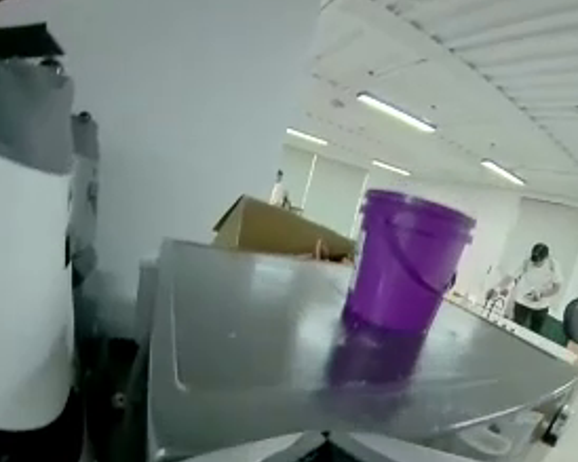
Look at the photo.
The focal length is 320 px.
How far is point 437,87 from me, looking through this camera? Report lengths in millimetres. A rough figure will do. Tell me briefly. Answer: Approximately 3202 millimetres.
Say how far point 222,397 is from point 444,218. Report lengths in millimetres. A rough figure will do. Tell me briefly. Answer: Around 319 millimetres, point to point.
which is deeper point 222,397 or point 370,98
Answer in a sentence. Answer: Point 370,98 is more distant.
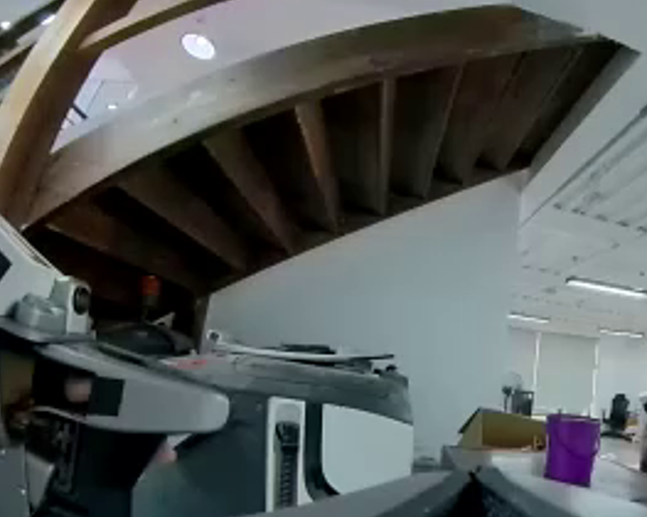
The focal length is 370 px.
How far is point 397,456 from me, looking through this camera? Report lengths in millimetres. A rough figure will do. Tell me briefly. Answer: Approximately 833 millimetres.
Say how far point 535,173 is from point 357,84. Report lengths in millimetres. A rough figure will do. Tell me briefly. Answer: Around 1593 millimetres, point to point.
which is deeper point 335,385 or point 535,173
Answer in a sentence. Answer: Point 535,173 is more distant.
